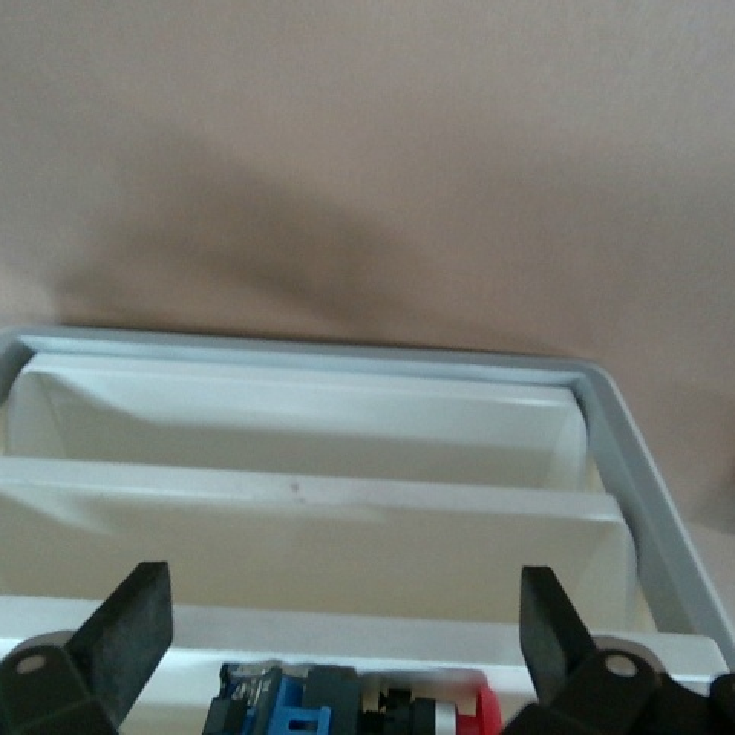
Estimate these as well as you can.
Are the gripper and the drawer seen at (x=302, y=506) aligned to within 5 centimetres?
Yes.
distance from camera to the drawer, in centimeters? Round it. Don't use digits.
Twenty-one centimetres.
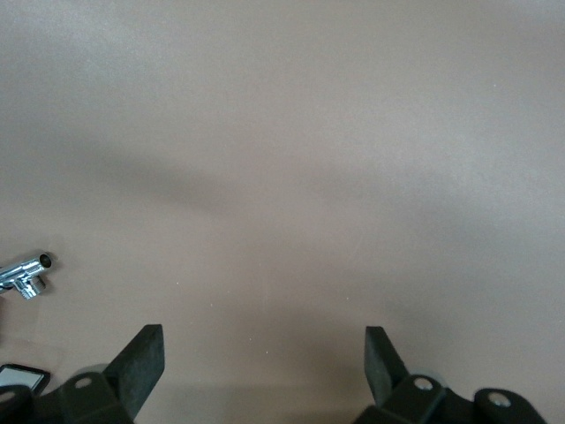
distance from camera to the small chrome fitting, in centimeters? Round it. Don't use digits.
Thirty-three centimetres.
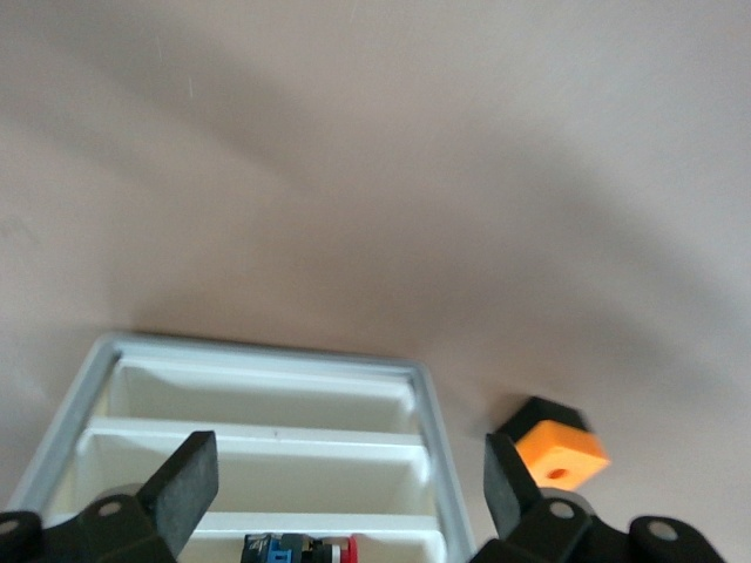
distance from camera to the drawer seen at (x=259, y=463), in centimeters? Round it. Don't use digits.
Thirty-six centimetres.
